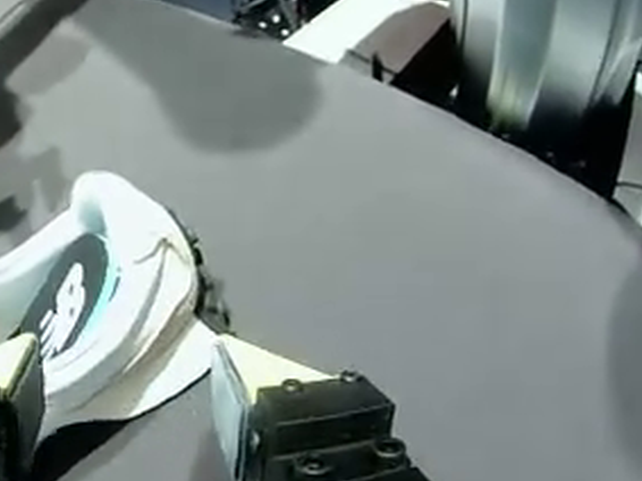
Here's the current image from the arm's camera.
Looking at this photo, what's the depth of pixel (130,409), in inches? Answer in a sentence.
In camera coordinates, pixel (130,409) has a depth of 9.4 inches.

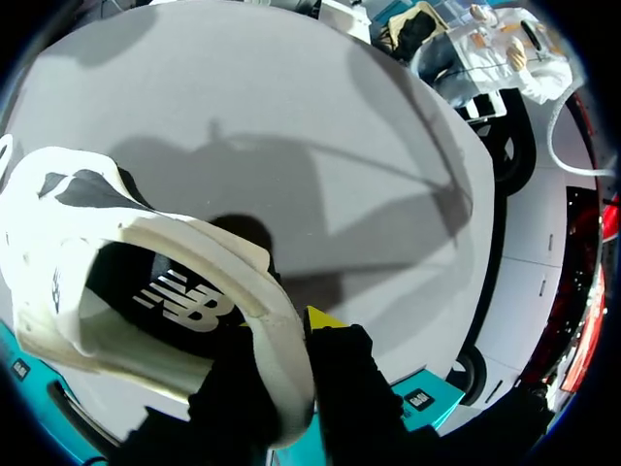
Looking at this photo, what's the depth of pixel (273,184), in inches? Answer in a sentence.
In camera coordinates, pixel (273,184) has a depth of 7.6 inches.

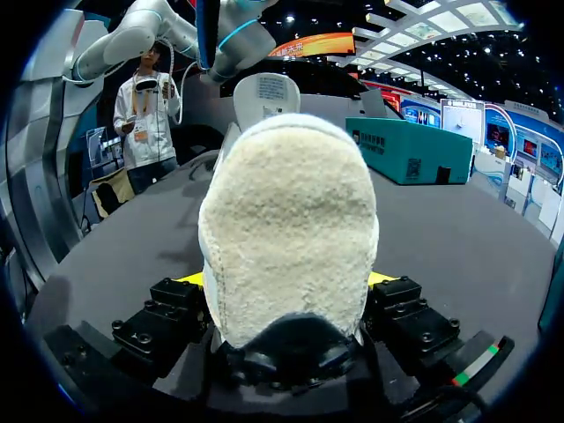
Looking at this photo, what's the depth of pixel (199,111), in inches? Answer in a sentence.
In camera coordinates, pixel (199,111) has a depth of 86.4 inches.

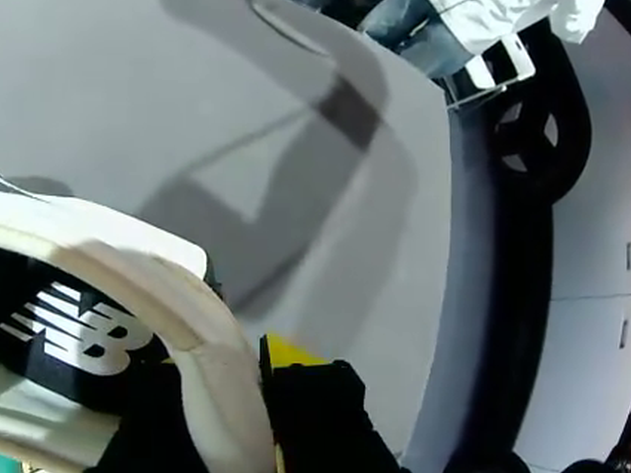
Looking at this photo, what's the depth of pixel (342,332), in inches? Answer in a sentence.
In camera coordinates, pixel (342,332) has a depth of 17.4 inches.

